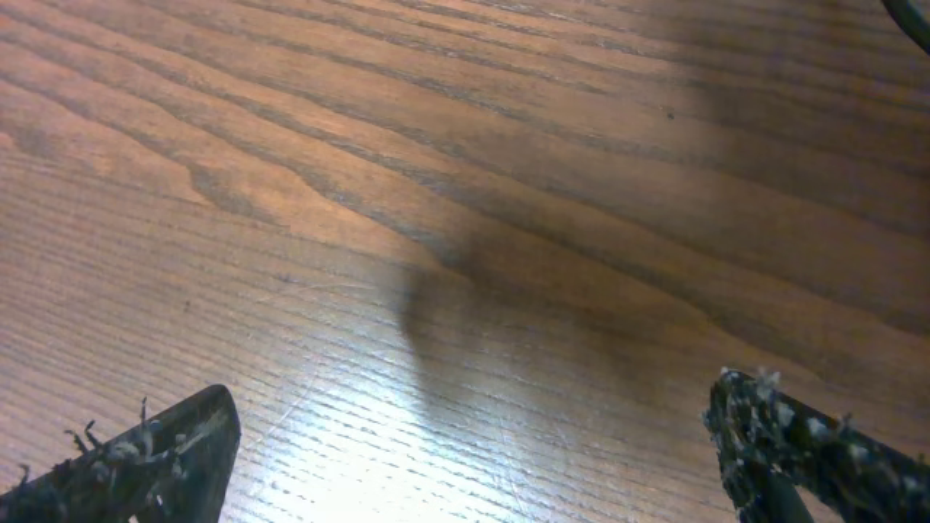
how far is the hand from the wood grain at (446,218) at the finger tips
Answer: 76 millimeters
